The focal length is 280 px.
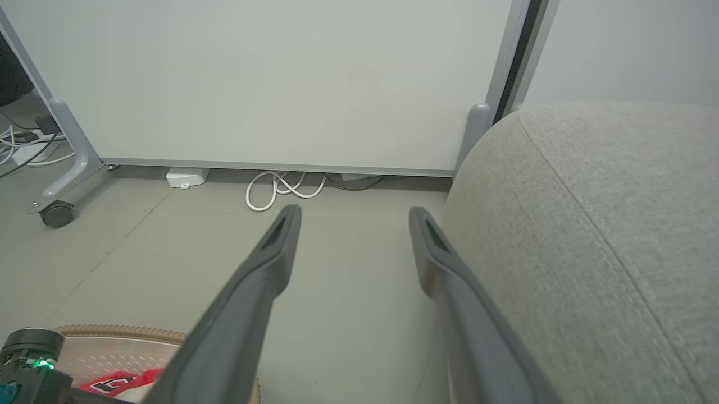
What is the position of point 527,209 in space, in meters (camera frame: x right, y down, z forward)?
(0.125, 0.007, 0.199)

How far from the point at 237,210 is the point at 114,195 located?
364 mm

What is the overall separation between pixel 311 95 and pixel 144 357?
1.640 ft

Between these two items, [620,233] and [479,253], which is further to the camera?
[479,253]

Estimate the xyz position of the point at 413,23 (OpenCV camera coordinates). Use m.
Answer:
(0.097, -0.306, 0.470)

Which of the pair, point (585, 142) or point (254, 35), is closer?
point (585, 142)

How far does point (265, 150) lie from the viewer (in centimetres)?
66.2

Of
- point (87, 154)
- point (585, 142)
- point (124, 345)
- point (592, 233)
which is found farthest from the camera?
point (87, 154)

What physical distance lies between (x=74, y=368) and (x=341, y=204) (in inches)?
20.54

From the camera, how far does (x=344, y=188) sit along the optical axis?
2.417ft

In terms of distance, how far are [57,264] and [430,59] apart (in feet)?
2.832

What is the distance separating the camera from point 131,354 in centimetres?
30.7

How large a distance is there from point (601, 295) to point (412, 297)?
0.389 metres

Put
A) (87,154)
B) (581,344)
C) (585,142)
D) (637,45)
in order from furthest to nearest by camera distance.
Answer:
(87,154) > (637,45) > (585,142) > (581,344)

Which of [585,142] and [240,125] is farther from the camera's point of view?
[240,125]

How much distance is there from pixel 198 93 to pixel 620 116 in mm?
688

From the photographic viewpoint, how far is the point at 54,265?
54.3cm

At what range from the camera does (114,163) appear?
0.726 metres

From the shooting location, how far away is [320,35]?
49.4 cm

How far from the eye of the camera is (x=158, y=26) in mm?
500

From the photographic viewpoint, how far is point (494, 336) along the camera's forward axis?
6.0 cm

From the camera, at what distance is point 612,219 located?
0.150 meters

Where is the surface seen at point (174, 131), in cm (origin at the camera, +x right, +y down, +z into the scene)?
(-43.5, -16.4, 64.7)
